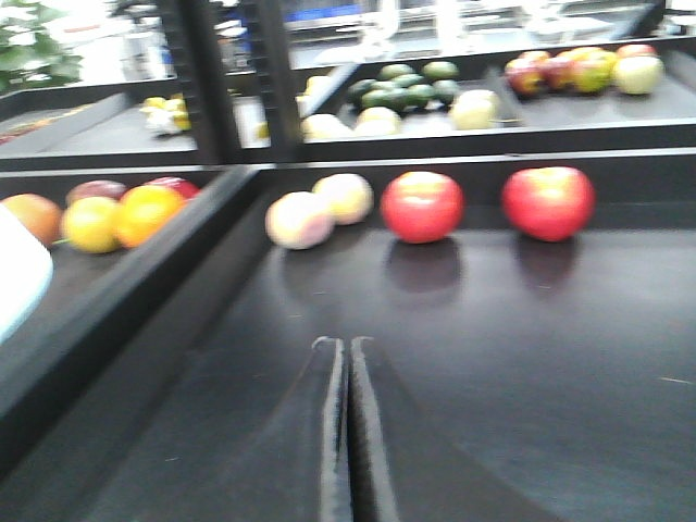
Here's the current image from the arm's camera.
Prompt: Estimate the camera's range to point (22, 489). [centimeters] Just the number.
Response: 41.2

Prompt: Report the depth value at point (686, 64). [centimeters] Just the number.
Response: 124.3

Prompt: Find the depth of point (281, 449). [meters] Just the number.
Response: 0.074

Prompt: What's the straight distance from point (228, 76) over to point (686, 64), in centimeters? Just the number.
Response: 104.6

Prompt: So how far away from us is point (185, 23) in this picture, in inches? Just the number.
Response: 32.1

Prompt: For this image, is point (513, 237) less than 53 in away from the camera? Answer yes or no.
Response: Yes.

